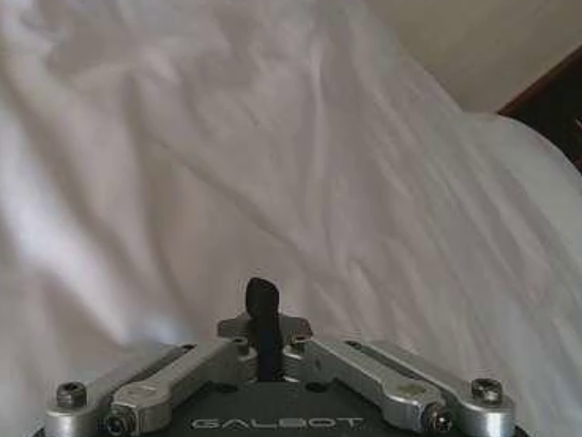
- measured depth of pixel (x=505, y=227): 84.6 cm
- distance camera to pixel (x=188, y=248): 25.5 cm
- depth at pixel (x=207, y=212): 28.6 cm
- proximity winner pixel (x=139, y=87) vs pixel (x=420, y=131): pixel (x=139, y=87)
- depth order pixel (x=221, y=229) vs pixel (x=344, y=14) - farther: pixel (x=344, y=14)
- estimated 3D distance, pixel (x=207, y=212) to pixel (x=420, y=131): 60.2 cm
- Euclidean pixel (x=344, y=14)–pixel (x=188, y=248): 86.0 cm
- measured distance pixel (x=221, y=229) to pixel (x=139, y=87): 9.2 cm
